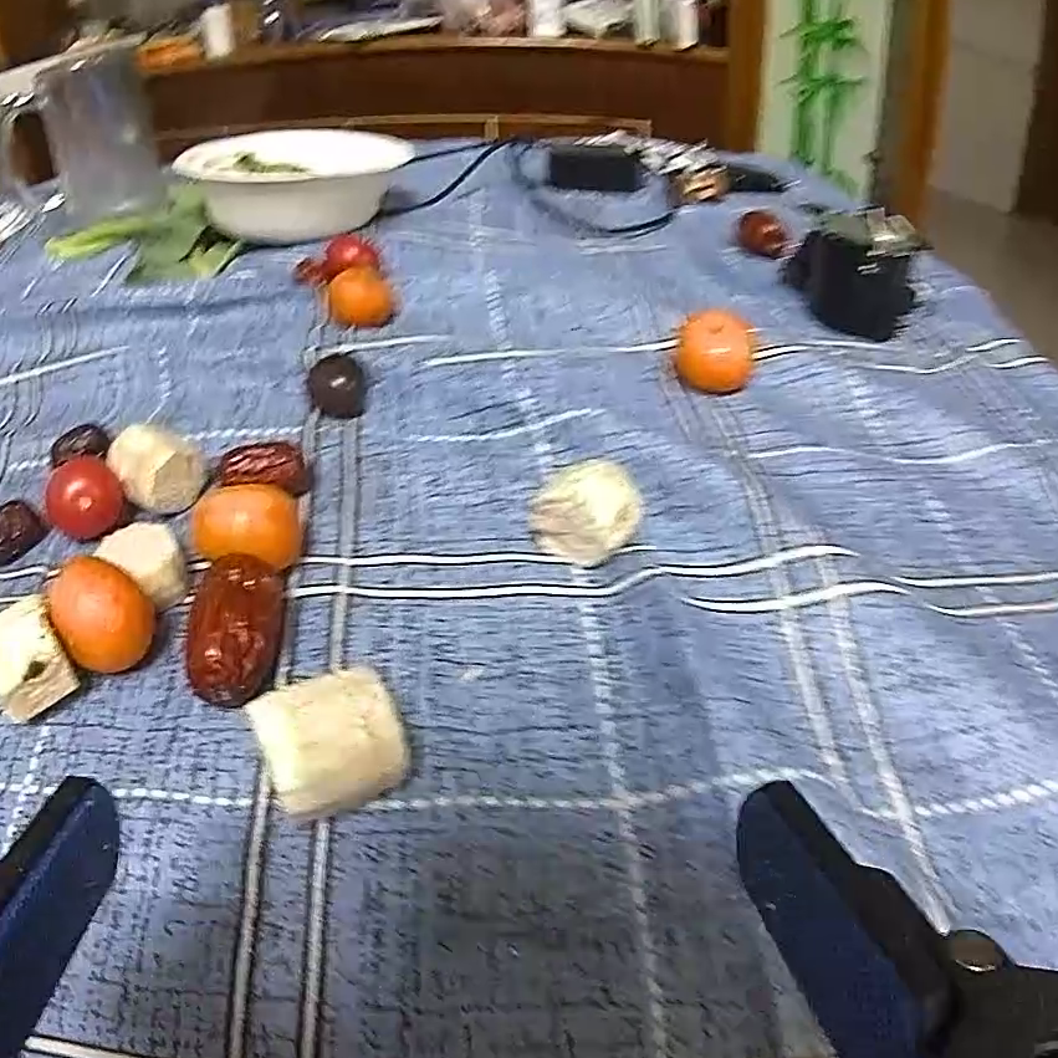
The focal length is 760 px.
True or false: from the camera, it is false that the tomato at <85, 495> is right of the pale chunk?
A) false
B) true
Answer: B)
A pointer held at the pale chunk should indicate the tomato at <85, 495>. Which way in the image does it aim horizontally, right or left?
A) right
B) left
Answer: B)
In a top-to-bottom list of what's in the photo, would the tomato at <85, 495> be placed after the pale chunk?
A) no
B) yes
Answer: A)
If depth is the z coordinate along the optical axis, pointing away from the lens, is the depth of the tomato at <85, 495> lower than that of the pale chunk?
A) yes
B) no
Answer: B)
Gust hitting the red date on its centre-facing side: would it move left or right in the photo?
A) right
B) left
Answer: B)
